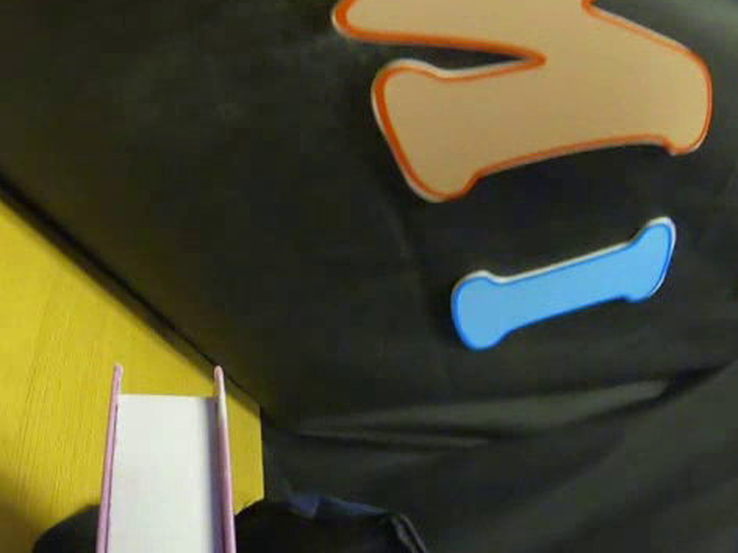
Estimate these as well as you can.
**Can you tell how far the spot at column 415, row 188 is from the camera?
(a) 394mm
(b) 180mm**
a

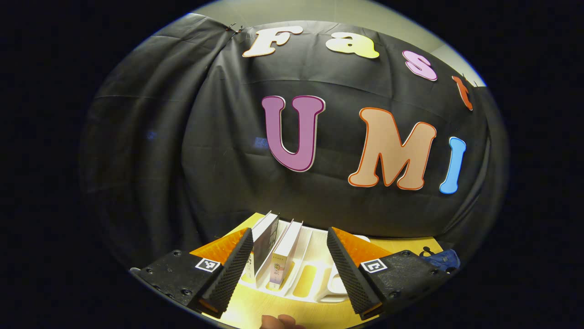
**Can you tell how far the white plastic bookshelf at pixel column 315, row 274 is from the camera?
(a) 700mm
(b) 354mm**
b

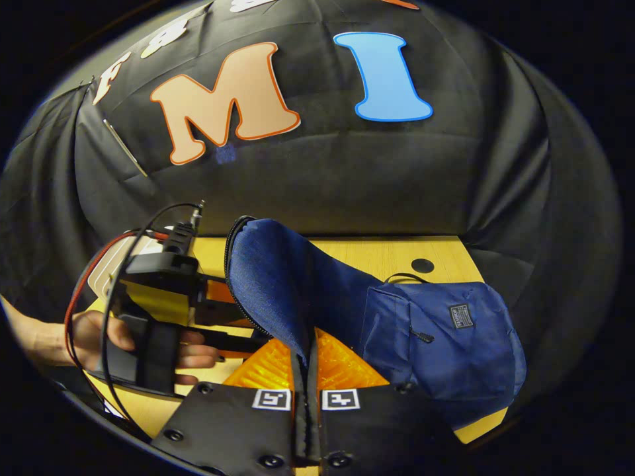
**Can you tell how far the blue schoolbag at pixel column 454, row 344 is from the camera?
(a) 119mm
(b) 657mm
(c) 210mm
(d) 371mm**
c

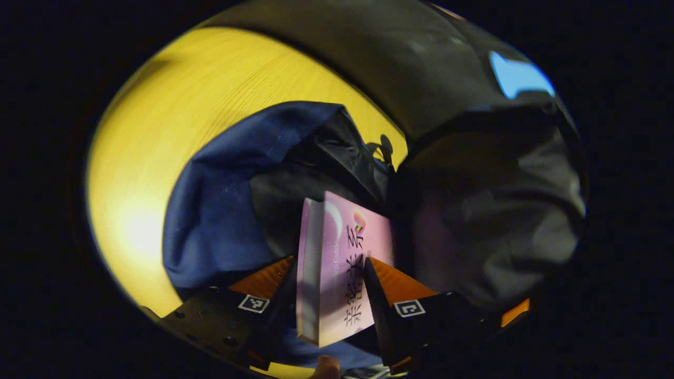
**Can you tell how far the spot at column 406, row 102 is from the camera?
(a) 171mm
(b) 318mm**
b

